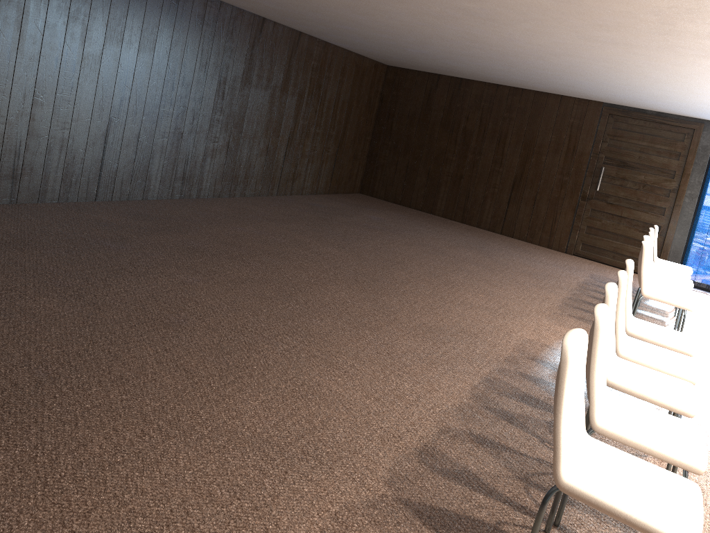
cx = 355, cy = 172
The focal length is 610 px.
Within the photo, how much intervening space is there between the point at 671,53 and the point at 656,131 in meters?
4.95

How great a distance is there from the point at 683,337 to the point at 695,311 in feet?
12.5

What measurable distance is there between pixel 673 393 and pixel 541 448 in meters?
0.73

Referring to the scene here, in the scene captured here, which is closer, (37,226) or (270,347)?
(270,347)

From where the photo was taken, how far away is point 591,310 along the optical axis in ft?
20.9

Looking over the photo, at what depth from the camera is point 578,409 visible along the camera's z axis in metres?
2.35

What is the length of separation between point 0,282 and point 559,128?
8254mm

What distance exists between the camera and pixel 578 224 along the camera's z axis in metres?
9.63

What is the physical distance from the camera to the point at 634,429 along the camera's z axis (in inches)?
101

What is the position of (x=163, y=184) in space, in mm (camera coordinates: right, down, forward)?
(-2277, 147, 7218)

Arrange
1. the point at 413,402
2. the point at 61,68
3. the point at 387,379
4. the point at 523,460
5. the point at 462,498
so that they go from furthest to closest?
the point at 61,68, the point at 387,379, the point at 413,402, the point at 523,460, the point at 462,498

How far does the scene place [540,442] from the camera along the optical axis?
3.26 metres

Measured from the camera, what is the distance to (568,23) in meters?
4.43

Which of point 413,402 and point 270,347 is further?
point 270,347

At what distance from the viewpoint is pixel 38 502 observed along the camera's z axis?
206 cm

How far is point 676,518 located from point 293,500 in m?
1.34

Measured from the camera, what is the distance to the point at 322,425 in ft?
9.69

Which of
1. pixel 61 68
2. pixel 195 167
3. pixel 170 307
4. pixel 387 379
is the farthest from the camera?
pixel 195 167

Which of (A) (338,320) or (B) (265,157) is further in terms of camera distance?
(B) (265,157)

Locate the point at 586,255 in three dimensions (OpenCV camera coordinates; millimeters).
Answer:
(3662, 1301, 9595)

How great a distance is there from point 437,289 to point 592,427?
3354 millimetres

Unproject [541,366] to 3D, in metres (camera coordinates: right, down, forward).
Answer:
(1.35, 1.41, 4.40)

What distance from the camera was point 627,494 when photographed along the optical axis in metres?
2.05
